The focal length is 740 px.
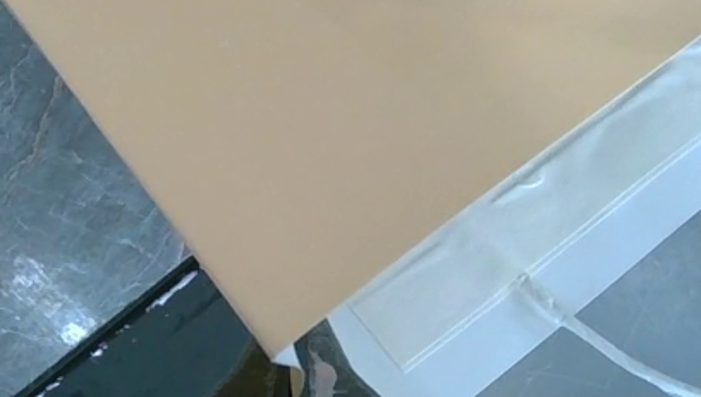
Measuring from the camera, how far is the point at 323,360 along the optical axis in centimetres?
10.9

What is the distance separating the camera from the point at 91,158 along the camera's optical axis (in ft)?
1.08

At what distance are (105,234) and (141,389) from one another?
0.08m

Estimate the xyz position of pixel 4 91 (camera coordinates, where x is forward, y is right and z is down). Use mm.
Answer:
(307, -147, -45)

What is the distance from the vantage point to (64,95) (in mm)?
317

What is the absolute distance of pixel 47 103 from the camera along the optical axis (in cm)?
31.5

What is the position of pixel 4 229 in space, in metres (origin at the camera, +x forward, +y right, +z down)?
(0.319, -0.154, 0.014)

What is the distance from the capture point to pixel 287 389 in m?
0.10

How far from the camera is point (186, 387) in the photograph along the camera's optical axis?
0.37 metres

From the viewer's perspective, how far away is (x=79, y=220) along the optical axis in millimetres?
332

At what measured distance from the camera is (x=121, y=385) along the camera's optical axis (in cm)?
35.5

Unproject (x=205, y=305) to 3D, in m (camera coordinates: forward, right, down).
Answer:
(0.364, -0.073, 0.053)

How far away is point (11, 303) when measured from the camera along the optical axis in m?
0.33
